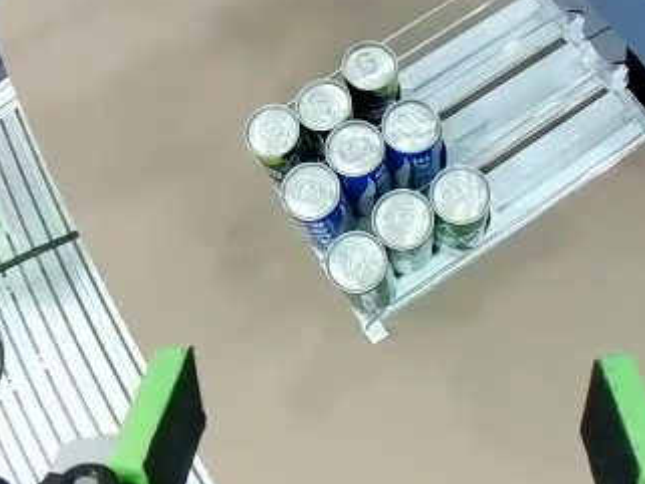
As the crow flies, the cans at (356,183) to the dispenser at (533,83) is 26 cm.
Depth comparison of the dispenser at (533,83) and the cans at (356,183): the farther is the dispenser.
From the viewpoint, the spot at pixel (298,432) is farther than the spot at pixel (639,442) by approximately 61 cm.
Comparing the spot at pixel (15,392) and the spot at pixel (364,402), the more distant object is the spot at pixel (15,392).
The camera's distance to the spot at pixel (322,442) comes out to 71 cm.
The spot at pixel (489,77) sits 76 cm from the camera.
